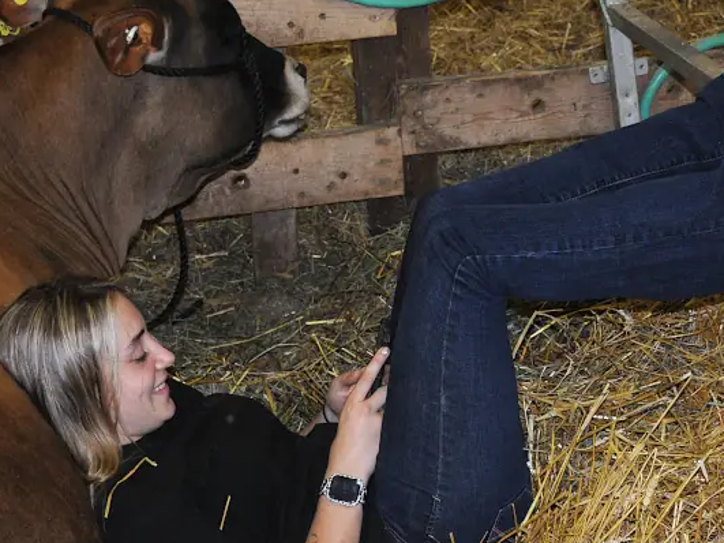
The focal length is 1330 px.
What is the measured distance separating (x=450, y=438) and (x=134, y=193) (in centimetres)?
155

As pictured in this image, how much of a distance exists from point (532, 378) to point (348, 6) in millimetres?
1470

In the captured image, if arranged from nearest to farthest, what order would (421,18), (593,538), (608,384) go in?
1. (593,538)
2. (608,384)
3. (421,18)

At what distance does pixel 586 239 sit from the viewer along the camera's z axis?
284 centimetres

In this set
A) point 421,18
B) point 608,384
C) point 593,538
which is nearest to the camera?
point 593,538

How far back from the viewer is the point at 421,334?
297 cm

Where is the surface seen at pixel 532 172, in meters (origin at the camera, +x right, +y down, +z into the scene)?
(0.41, -0.23, 3.16)

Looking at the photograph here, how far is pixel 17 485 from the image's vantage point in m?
2.80

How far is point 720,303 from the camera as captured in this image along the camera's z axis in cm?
394

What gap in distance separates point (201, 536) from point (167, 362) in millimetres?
426

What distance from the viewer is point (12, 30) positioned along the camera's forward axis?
4.31 metres

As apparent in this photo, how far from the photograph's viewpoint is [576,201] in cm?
293

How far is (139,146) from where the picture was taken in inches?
158

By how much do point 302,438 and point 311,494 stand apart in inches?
7.3

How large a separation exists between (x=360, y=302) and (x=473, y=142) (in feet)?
2.33

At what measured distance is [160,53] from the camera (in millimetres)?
3902

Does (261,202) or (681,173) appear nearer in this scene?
(681,173)

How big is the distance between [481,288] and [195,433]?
2.66ft

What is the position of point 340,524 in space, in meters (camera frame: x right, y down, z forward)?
(-0.05, 0.55, 2.90)

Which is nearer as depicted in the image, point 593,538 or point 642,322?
point 593,538

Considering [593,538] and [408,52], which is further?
[408,52]

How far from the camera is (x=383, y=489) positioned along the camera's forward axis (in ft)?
9.92

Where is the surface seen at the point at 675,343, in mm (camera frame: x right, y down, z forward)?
(919, 210, 3905)
